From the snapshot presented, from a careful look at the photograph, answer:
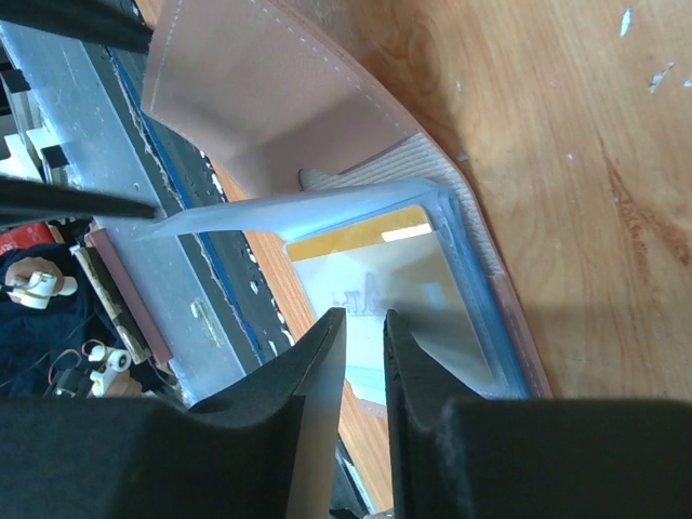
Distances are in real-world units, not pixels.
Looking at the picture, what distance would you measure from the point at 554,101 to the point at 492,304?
53 millimetres

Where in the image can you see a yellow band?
(347, 237)

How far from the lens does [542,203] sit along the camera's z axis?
0.100m

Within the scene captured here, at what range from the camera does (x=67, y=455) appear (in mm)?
33

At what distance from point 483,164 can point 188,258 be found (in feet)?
0.970

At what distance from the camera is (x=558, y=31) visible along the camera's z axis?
8.2cm

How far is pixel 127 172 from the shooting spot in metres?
0.404

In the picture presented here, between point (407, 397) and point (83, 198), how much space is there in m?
0.103

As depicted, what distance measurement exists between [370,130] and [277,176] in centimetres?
5.2

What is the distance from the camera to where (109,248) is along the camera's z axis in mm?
649

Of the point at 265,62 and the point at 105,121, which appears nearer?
the point at 265,62

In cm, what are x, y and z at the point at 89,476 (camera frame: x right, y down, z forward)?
(-1.7, 1.4, 3.2)

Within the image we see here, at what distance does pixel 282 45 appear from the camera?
0.106 metres

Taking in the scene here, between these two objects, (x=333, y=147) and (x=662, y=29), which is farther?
(x=333, y=147)

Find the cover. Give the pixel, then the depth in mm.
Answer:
(252, 97), 127 mm

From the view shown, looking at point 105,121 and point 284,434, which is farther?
point 105,121

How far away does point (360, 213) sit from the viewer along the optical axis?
0.143 m

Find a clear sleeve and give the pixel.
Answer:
(295,211)

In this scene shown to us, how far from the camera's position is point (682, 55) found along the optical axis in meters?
0.068

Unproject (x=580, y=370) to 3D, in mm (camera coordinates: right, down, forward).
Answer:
(58, 27, 110)
